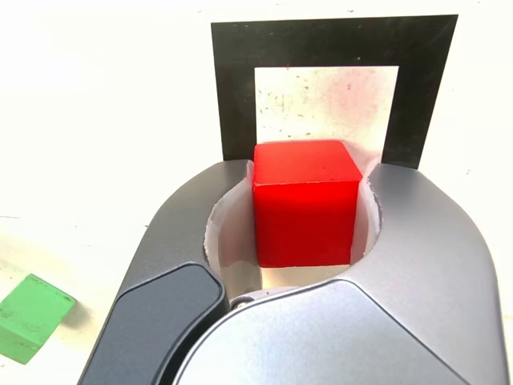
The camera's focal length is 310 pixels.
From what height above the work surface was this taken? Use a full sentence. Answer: The camera is 14.6 cm above the work surface.
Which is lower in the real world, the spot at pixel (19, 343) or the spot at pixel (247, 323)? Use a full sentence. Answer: Of the spot at pixel (19, 343) and the spot at pixel (247, 323), the spot at pixel (19, 343) is lower.
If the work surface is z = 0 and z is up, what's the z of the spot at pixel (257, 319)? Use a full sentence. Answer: The spot at pixel (257, 319) is 10.8 cm above the work surface.
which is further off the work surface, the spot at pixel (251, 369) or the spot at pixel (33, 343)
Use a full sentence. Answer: Of the spot at pixel (251, 369) and the spot at pixel (33, 343), the spot at pixel (251, 369) is higher.
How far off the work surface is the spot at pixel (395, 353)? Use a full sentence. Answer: Measured up from the work surface, the spot at pixel (395, 353) is at 11.3 cm.
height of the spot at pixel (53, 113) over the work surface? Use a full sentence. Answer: Relative to the work surface, the height of the spot at pixel (53, 113) is 0.0 cm.
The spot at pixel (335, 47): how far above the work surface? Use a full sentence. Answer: Measured up from the work surface, the spot at pixel (335, 47) is at 0.0 cm.
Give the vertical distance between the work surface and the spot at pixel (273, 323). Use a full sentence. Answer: Measured up from the work surface, the spot at pixel (273, 323) is at 10.9 cm.
